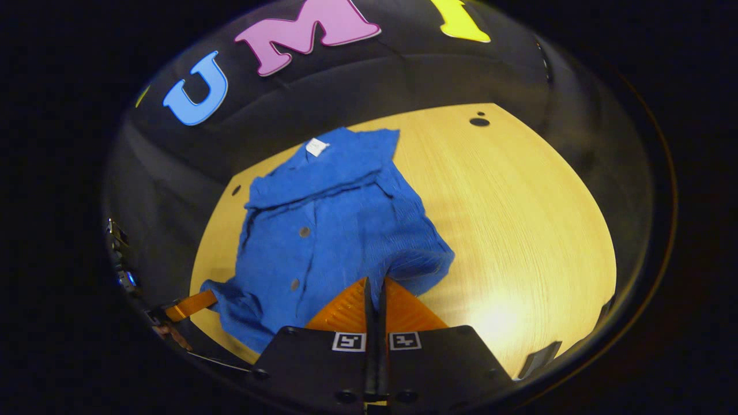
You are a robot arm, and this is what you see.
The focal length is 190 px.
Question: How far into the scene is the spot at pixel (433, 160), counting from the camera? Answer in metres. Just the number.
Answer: 0.341

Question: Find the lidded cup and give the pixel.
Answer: Not in the image.

